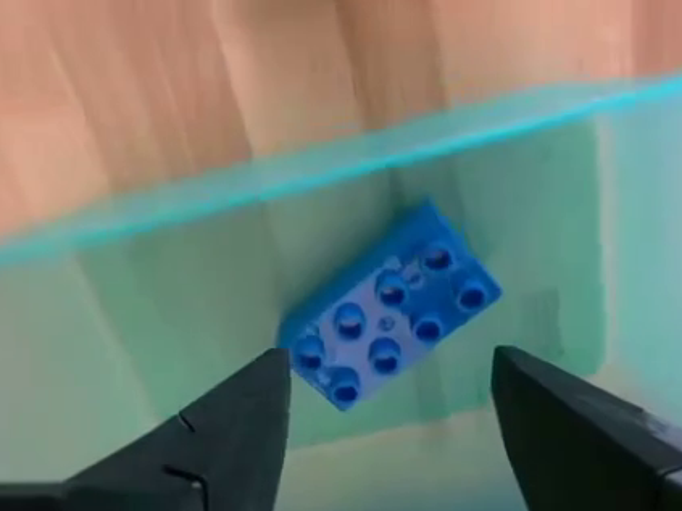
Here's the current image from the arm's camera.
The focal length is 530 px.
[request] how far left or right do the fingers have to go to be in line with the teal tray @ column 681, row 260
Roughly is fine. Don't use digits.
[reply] four inches to the right
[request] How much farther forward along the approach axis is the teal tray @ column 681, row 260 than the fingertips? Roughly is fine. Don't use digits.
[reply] three inches
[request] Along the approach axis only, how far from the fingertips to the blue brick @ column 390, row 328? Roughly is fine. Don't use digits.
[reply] two inches
